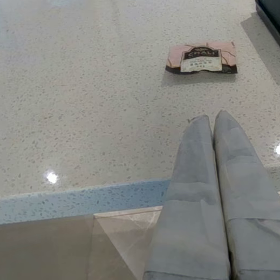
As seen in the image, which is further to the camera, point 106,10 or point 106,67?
point 106,10

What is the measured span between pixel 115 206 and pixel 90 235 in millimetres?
1013

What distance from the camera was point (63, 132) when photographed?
38.5 cm

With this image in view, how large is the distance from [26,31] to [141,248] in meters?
0.887

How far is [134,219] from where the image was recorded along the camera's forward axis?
1.347m

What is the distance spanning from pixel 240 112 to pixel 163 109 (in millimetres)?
83

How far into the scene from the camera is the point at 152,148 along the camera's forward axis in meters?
0.345

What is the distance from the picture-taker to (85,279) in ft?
3.853

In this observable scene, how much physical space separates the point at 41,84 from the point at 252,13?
0.335 metres

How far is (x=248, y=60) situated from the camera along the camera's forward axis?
0.440 meters

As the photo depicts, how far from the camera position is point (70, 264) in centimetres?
105.6

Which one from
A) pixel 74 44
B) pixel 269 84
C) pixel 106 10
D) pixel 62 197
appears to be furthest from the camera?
pixel 106 10

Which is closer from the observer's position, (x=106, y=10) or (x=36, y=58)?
(x=36, y=58)

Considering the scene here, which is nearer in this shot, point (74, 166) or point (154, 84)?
point (74, 166)

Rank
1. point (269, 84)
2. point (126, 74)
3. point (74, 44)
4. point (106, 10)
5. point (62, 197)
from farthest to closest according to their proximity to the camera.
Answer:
1. point (106, 10)
2. point (74, 44)
3. point (126, 74)
4. point (269, 84)
5. point (62, 197)

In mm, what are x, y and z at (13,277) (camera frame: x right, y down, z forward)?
(-252, 276, 731)

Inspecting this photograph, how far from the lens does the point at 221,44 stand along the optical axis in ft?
1.553

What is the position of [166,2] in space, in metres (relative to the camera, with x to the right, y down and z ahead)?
(0.048, -0.243, 0.621)

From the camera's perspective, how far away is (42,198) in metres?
0.332

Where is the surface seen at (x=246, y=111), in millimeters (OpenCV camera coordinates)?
(114, -31, 365)

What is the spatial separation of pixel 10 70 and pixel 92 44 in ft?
0.395

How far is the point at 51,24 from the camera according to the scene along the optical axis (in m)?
0.609

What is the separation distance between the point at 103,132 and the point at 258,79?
0.192 meters
